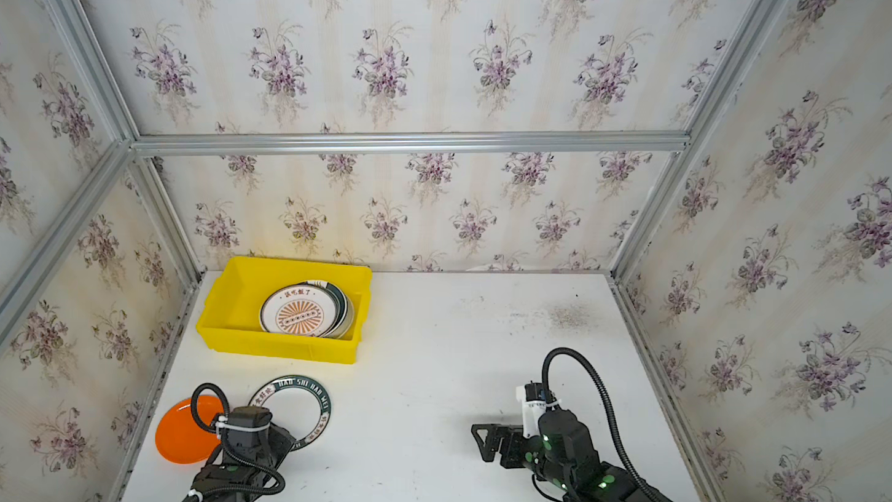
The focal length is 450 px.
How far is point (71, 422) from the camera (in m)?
0.807
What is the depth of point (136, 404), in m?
1.001
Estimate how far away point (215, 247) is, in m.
1.215
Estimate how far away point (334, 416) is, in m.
0.973
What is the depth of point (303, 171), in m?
1.093
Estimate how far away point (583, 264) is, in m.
1.288
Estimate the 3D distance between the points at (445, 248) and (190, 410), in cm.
76.5
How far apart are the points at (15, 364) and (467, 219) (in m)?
0.981
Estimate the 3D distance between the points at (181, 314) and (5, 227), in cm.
53.7
